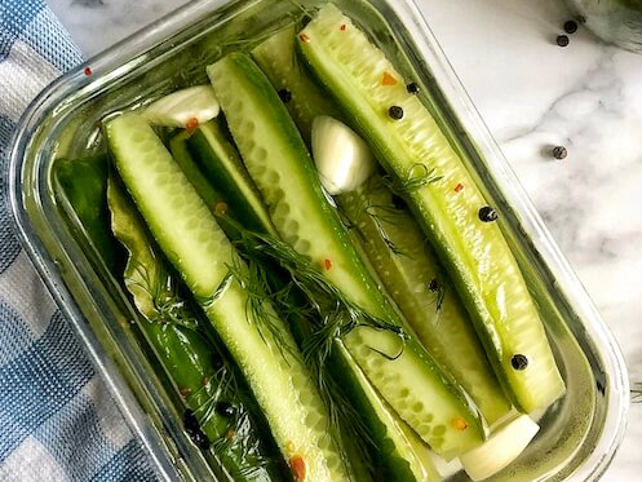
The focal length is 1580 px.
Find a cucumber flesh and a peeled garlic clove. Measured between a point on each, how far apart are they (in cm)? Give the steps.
Cucumber flesh: pixel (438, 202), depth ≈ 44.2 cm
Peeled garlic clove: pixel (340, 155), depth ≈ 44.4 cm
Difference across the image ≈ 3.0 cm
Depth difference = 44.4 − 44.2 = 0.2 cm
Straight-line distance = √(difference across the image² + depth difference²) = √(3.0² + 0.2²) = 3.0 cm
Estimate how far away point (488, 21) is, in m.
0.49
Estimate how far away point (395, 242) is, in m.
0.45
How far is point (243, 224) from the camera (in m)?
0.45
